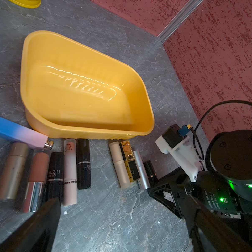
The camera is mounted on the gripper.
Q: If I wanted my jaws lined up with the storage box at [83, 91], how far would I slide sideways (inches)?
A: 3.3 inches left.
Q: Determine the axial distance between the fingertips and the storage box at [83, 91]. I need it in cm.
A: Approximately 24.0 centimetres.
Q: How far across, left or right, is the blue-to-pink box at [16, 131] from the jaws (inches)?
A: 5.6 inches left.
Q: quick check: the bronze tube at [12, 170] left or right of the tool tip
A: Left.
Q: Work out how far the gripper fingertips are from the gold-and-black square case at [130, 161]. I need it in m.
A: Approximately 0.191 metres.
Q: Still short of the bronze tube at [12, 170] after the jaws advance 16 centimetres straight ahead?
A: No.
